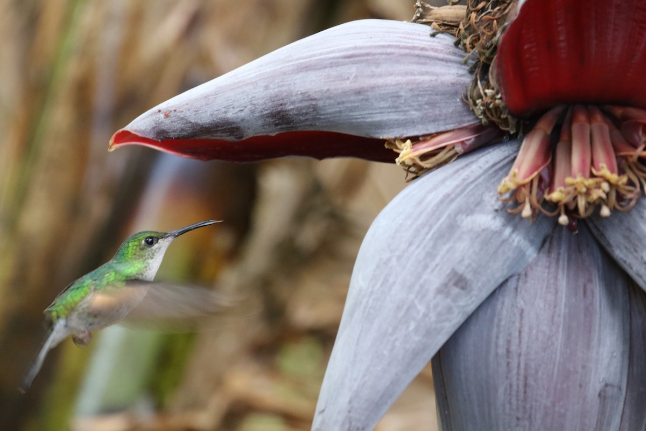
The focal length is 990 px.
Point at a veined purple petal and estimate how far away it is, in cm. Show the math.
Position in the image: (317, 97)
Edge pixels: (110, 141), (464, 68)
Span in pixels = sqrt((464 - 110)^2 + (141 - 68)^2) = 361 px
Real span: about 11.6 cm
Depth = focal length * real span / span in pixels = 990 * 11.6 / 361 = 31.8 cm
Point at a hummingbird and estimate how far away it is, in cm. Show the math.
Position in the image: (121, 295)
Edge pixels: (19, 388), (218, 221)
Span in pixels = sqrt((218 - 19)^2 + (388 - 221)^2) = 260 px
Real span: about 10.6 cm
Depth = focal length * real span / span in pixels = 990 * 10.6 / 260 = 40.4 cm
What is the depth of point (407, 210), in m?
0.306
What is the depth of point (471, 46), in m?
0.320
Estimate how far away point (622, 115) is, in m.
0.307
